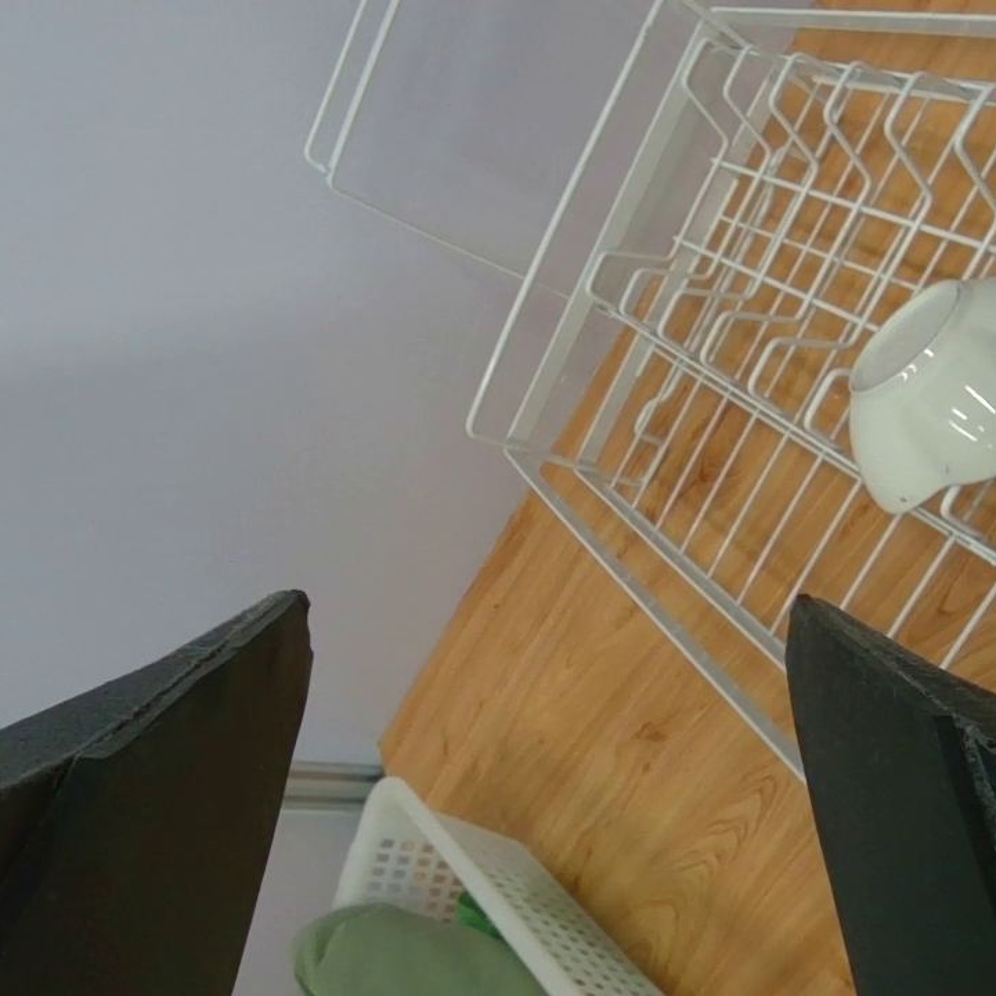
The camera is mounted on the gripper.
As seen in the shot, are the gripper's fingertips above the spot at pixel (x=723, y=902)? Yes.
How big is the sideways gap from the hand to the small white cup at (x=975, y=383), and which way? 14.0 cm right or so.
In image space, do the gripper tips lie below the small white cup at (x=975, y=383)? Yes.
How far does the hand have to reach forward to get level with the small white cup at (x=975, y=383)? I'd say 14.1 cm.
